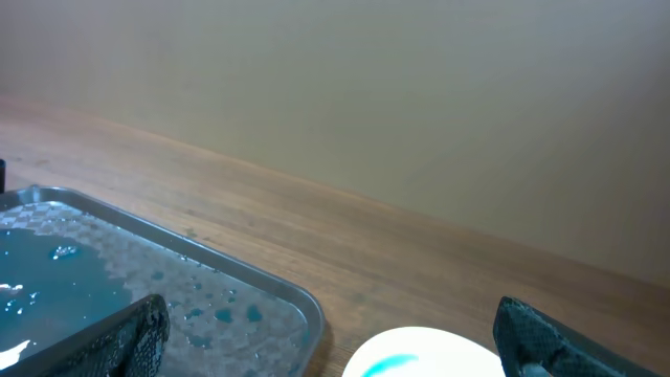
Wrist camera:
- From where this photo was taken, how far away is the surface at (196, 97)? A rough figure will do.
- 26 inches
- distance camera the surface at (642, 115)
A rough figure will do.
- 19 inches
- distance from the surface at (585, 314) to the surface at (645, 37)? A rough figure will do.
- 15 inches
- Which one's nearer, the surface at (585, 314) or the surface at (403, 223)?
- the surface at (585, 314)
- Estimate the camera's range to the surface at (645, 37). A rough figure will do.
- 18 inches
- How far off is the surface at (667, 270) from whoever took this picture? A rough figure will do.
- 22 inches
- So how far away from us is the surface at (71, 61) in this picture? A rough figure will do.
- 27 inches
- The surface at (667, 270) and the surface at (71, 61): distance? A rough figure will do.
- 46 inches
